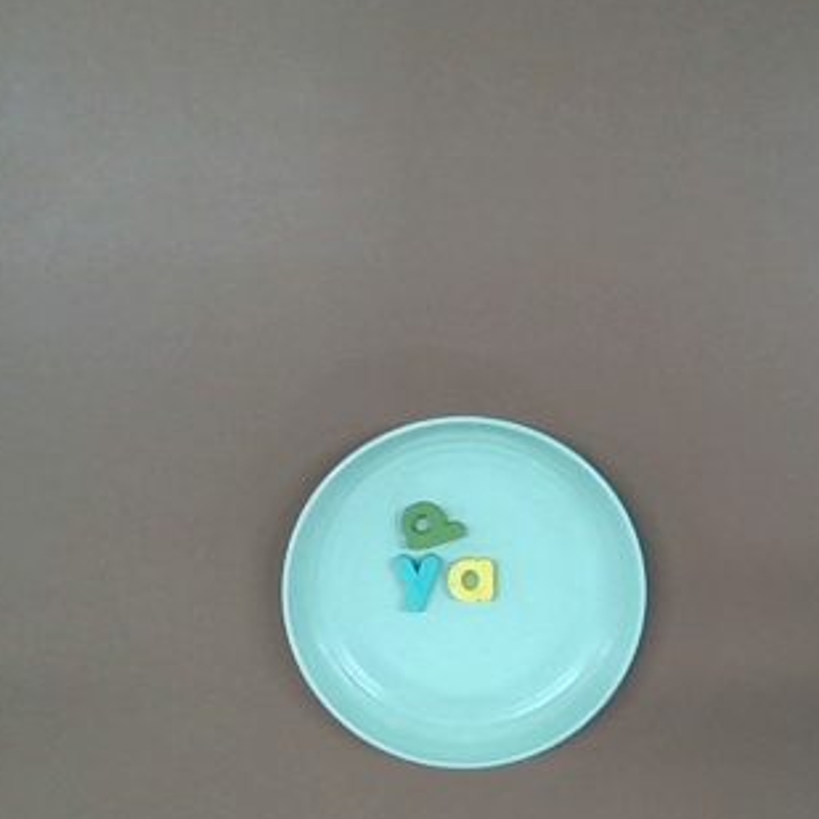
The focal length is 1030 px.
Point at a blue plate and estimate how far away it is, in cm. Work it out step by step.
Position in the image: (465, 563)
Edge pixels: (284, 592), (645, 592)
Span in the image = 645 - 284 = 361 px
Actual span ~ 19.8 cm
Distance from the camera = focal length * actual span / span in the image = 1030 * 19.8 / 361 = 56.5 cm
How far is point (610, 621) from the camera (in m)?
0.575
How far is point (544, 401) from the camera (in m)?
0.568
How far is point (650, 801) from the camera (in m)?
0.608
